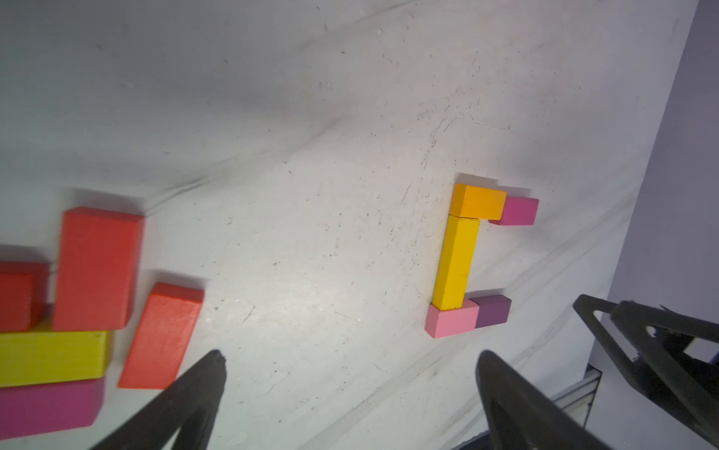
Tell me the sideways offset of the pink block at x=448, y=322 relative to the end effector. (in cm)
Right by 9.8 centimetres
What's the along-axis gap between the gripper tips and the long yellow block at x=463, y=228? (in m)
0.153 metres
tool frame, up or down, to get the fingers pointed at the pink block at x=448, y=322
Down
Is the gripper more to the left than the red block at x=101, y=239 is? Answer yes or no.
No
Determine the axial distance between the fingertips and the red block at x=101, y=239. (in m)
0.052 metres
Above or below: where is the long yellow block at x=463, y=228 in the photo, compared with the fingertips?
Above
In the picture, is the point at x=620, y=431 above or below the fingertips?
Below
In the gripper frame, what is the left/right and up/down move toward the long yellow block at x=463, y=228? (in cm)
Right by 10.6 centimetres; down by 2.8 centimetres
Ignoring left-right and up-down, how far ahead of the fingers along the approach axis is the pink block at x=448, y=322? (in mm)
128 millimetres
